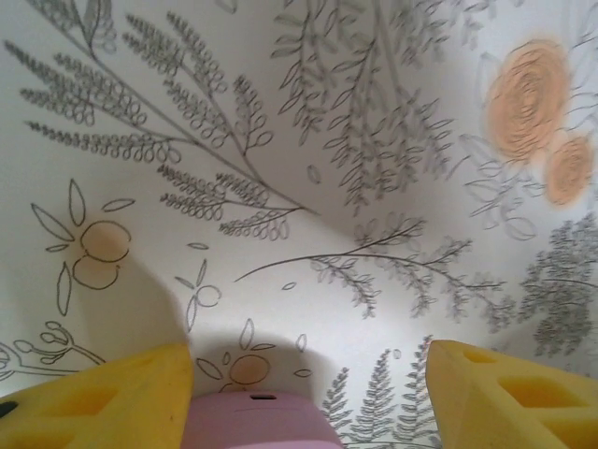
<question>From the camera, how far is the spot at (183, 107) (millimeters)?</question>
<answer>83 millimeters</answer>
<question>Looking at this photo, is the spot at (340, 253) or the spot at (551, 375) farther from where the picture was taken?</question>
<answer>The spot at (340, 253)</answer>
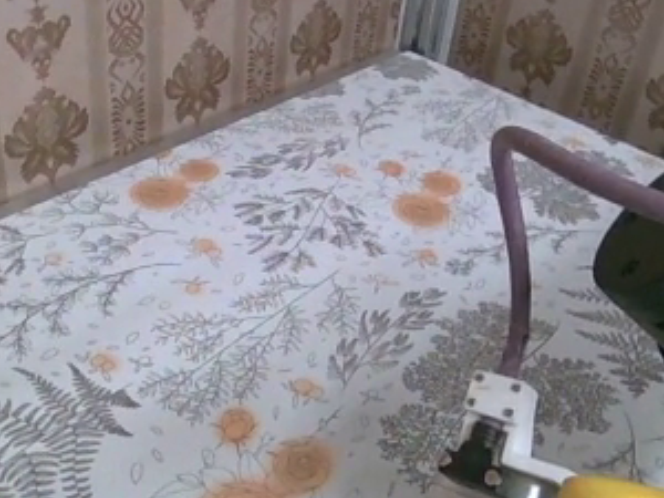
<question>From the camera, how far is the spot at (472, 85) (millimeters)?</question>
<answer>780 millimeters</answer>
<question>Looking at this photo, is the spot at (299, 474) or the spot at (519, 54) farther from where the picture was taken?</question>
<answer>The spot at (519, 54)</answer>
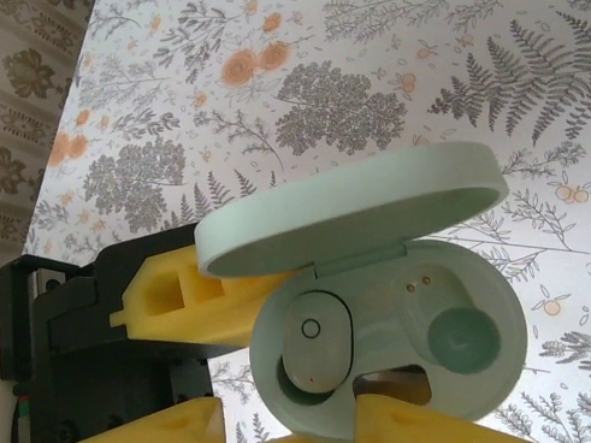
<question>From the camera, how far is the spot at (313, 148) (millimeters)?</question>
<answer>418 millimeters</answer>
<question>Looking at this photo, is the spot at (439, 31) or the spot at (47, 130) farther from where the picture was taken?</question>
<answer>The spot at (47, 130)</answer>
